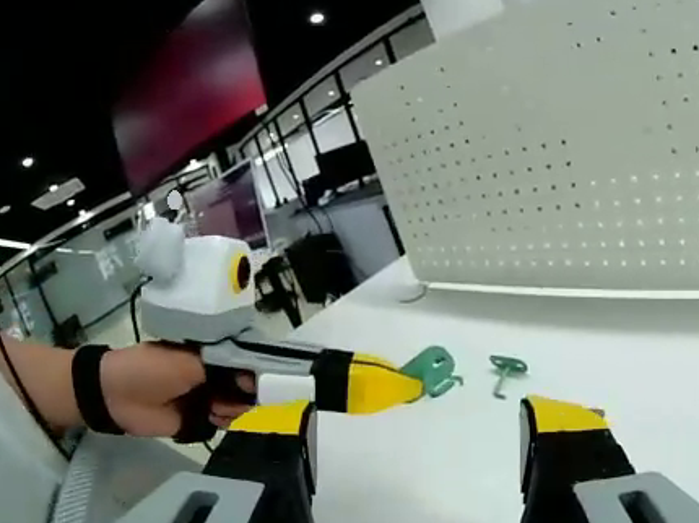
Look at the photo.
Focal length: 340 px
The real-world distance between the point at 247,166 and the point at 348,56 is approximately 410.3cm.
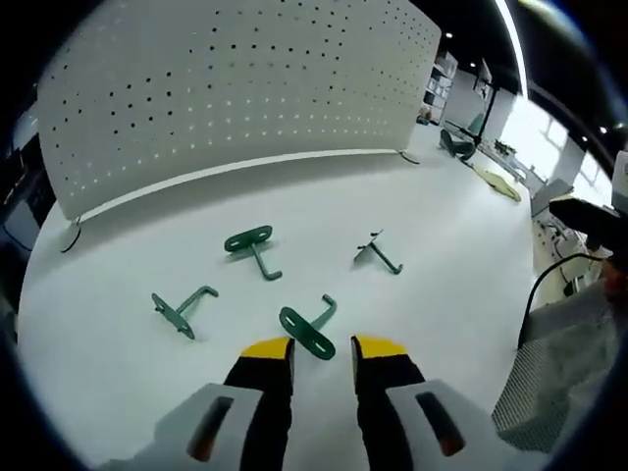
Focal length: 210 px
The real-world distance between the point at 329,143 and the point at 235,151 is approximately 16.6cm.
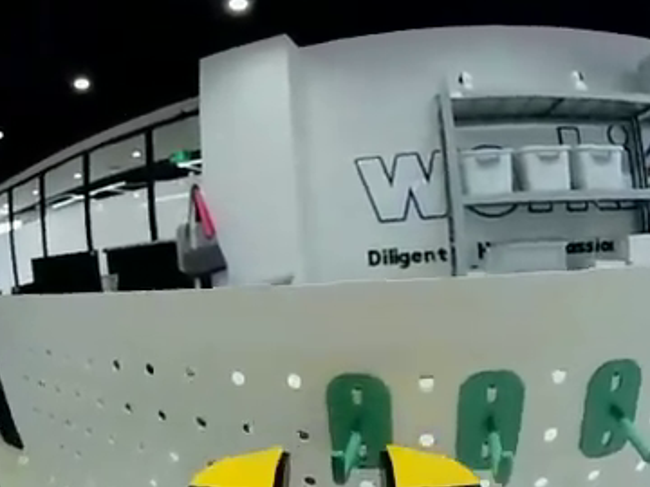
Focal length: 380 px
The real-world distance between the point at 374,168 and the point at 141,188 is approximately 243.8cm.
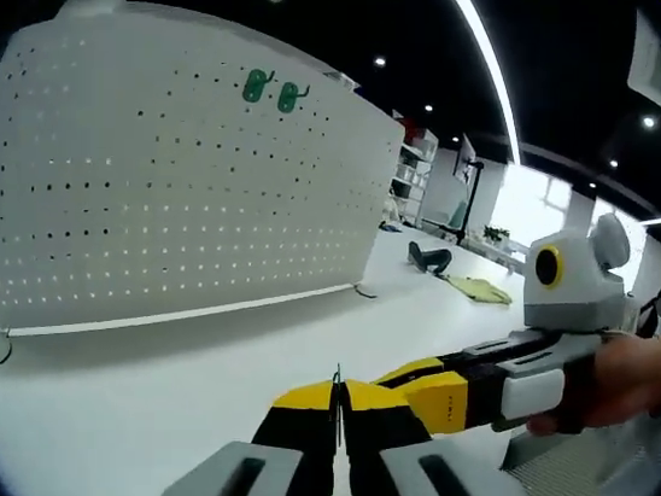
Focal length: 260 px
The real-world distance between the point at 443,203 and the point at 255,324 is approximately 519.9cm.
